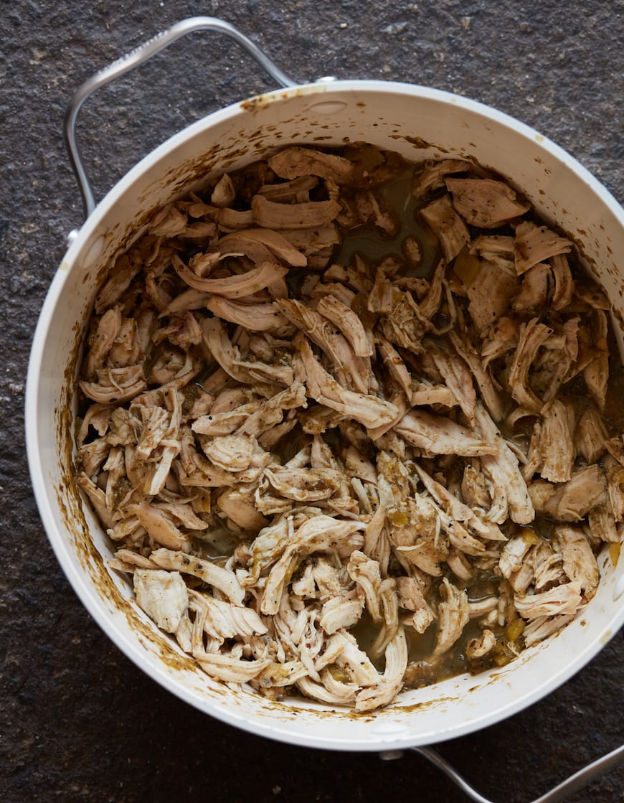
Input: what is distance of the metal pot handle seen at (138, 60) to the camera
Give it in cm.
Output: 46.1 centimeters
Input: Estimate, in the real 3D scene, the distance from the metal pot handle seen at (138, 60) to the surface at (359, 455). Give it in cm.
Output: 20.7 centimeters
Input: Tell me the distance from the camera to the surface at (359, 455). Give it in cm.
Output: 56.7 centimeters
Input: At what distance from the camera does the surface at (432, 502) appear (cm)?
Output: 55.6 centimeters
Input: Does the surface at (292, 586) lie beyond 30 centimeters of the camera? Answer yes or no.
Output: yes
Input: Length of the straight line joining the surface at (9, 77) and the surface at (432, 502) (cm)?
Output: 27.7 centimeters
